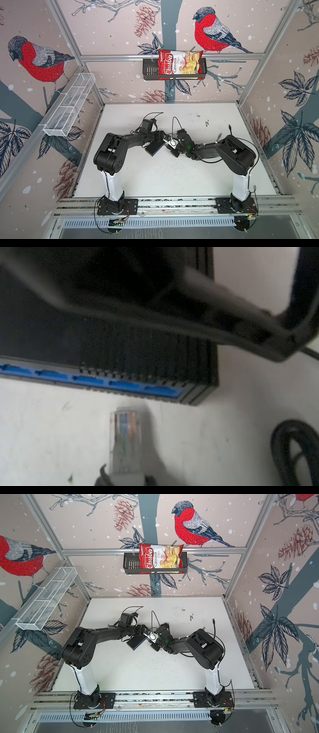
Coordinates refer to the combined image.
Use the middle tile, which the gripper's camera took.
From the camera, how far is the surface at (99, 426)? Report lengths in cm. Answer in JSON.
=> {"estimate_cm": 10.9}
distance from camera to the plug at (125, 440)? Report lengths in cm. Answer in JSON.
=> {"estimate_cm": 9.5}
What's the range from the camera to the surface at (225, 427)? Report lengths in cm. Answer in JSON.
=> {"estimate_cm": 12.1}
Depth to the surface at (302, 292), please. Report lengths in cm. Answer in JSON.
=> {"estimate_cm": 6.8}
Tell me if the surface at (184, 450) is beyond 25 cm from the camera. Answer in JSON.
=> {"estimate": false}
Looking at this photo, what's the depth of the surface at (199, 411)? Report lengths in cm. Answer in JSON.
=> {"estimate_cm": 12.1}
Looking at this photo, is the surface at (250, 475) farther from the camera than the surface at (129, 349)? Answer in JSON.
=> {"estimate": true}
